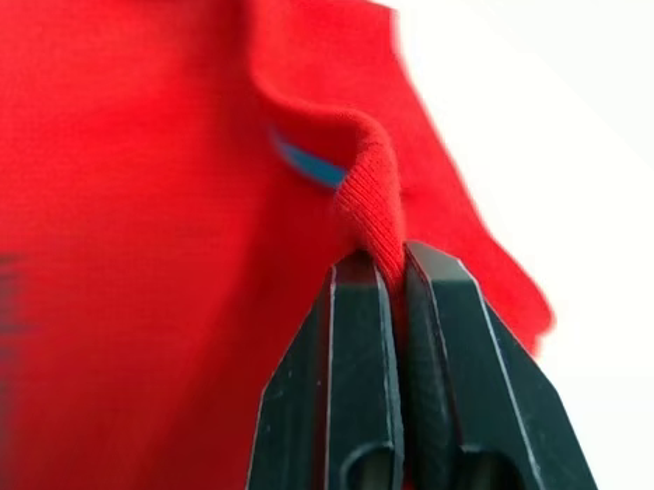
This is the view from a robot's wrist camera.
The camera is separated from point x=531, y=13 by 26.9 cm.
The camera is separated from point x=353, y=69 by 18.5 cm.
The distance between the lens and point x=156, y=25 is 18.3 cm.
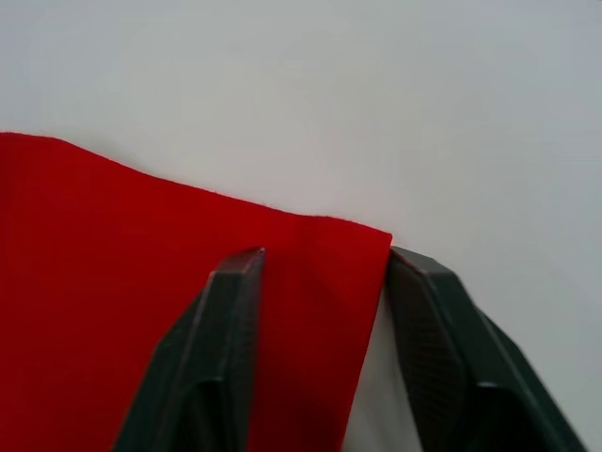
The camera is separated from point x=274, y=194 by 10.7 cm.
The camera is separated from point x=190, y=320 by 6.5 cm.
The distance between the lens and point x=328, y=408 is 8.4 cm.
